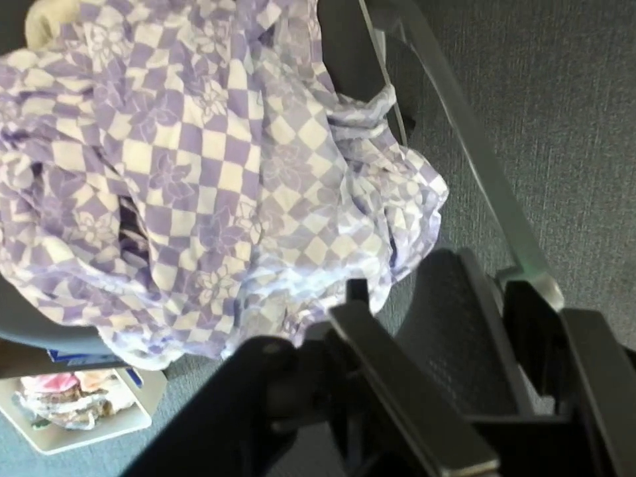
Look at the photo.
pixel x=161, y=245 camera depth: 0.350 meters
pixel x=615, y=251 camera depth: 1.263 meters
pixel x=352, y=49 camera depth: 0.347 meters
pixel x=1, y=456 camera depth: 1.744 meters
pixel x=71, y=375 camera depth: 1.374 meters
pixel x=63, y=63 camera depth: 0.345 meters
